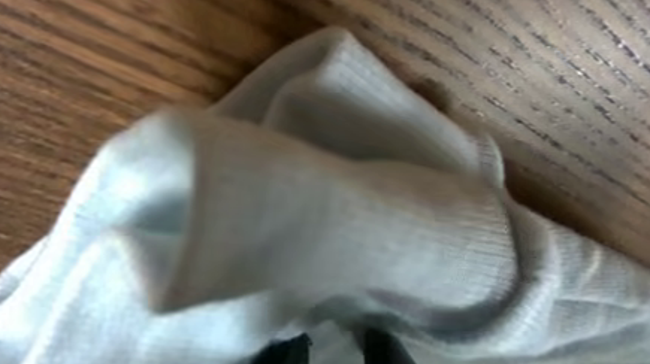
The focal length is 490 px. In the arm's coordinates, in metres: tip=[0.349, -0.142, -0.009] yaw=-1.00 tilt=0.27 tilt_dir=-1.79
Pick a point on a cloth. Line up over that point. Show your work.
Cloth: at (295, 212)
Going straight down, the gripper lands at: (335, 342)
Gap right in the image ≈ -0.007 m
Gap up in the image ≈ 0.040 m
Image right, in the arm's axes = (cos(yaw), sin(yaw)) = (cos(-1.00), sin(-1.00)) = (0.540, -0.841)
Image up, in the arm's axes = (-sin(yaw), cos(yaw)) = (0.841, 0.540)
Move = gap right × image right + gap up × image up = -0.007 × (0.540, -0.841) + 0.040 × (0.841, 0.540) = (0.030, 0.027) m
Target = tip + move = (0.349, -0.142) + (0.030, 0.027) = (0.379, -0.115) m
Length of the move = √(0.030² + 0.027²) = 0.040 m
Lined up before the move (within 0.02 m)? 0.040 ≥ 0.02, so no
